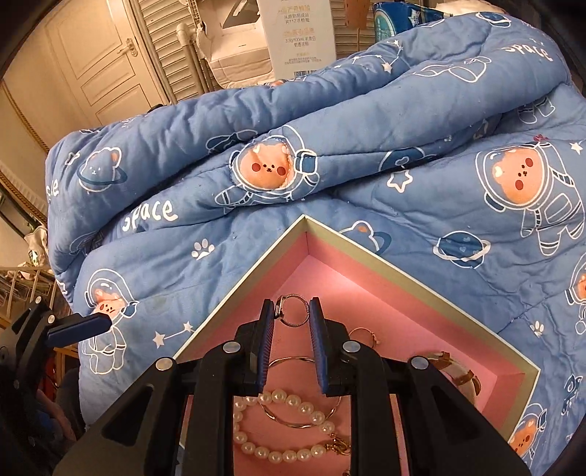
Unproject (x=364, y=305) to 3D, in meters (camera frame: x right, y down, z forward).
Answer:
(0.050, 0.040, 0.146)

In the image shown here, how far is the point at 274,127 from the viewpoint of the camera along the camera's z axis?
0.566 ft

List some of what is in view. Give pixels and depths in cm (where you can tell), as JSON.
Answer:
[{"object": "open box", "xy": [242, 282], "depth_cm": 11.4}, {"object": "pearl bracelet", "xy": [289, 427]}, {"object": "thin gold hoop", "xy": [293, 392]}, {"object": "small ring-shaped earring", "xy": [291, 308]}, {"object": "gold ring", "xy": [364, 335]}]

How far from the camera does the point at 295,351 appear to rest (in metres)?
0.138

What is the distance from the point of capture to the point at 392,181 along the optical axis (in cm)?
16.4

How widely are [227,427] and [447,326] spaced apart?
5.11 inches

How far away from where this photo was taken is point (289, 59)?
11.38 inches

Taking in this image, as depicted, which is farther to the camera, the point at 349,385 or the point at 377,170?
the point at 377,170

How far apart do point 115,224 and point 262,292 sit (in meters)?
0.181

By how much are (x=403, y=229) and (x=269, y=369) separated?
0.150 meters

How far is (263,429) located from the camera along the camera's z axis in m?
0.112

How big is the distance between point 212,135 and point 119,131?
10.9cm

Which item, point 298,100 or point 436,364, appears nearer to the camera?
point 436,364

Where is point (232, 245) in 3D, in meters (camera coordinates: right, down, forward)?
(-0.049, -0.001, 0.178)

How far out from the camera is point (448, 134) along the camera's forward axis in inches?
4.74

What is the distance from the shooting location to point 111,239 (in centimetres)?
18.5

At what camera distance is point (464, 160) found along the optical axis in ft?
0.401

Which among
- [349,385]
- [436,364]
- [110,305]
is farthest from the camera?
[110,305]
